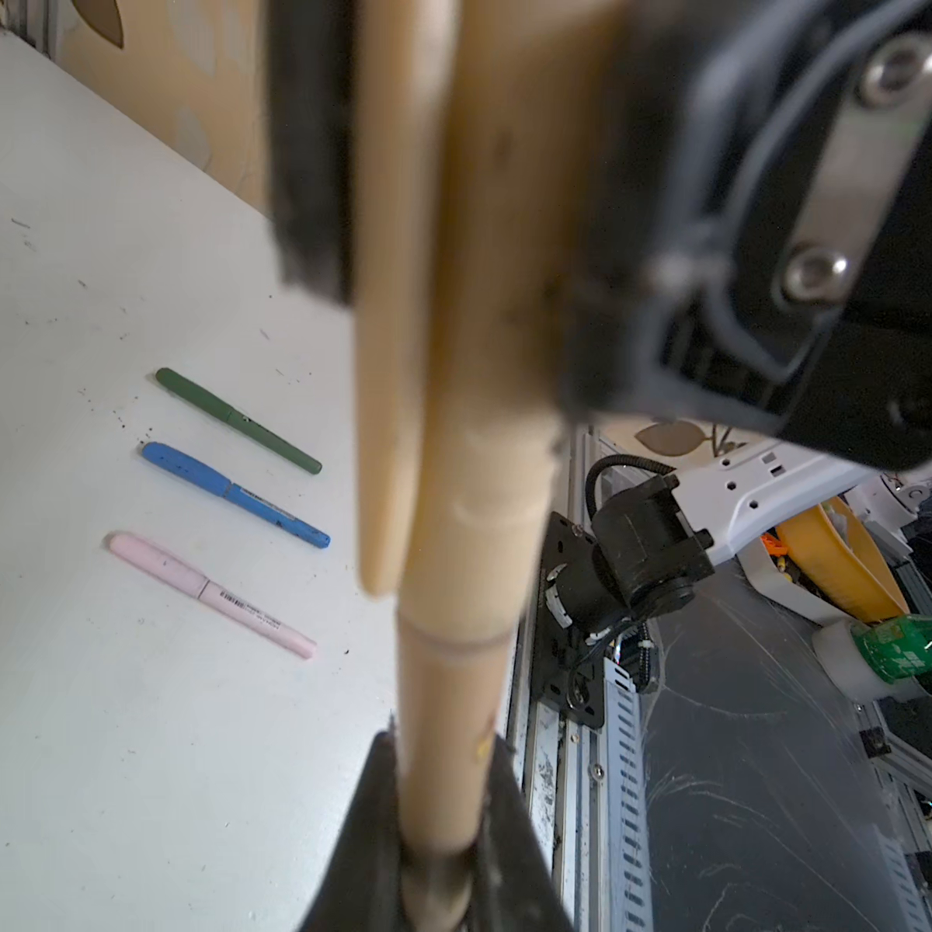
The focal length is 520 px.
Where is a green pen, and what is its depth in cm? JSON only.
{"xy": [167, 377], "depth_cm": 39.2}
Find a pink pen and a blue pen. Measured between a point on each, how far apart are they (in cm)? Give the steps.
Pink pen: at (161, 565), depth ≈ 31.9 cm
Blue pen: at (167, 457), depth ≈ 35.4 cm
Difference in the image plane ≈ 6.4 cm
Depth difference = 35.4 − 31.9 = 3.5 cm
Total distance = √(difference in the image plane² + depth difference²) = √(6.4² + 3.5²) = 7.3 cm
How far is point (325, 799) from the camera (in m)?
0.299
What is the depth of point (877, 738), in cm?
62.6
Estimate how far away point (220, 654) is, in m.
0.312
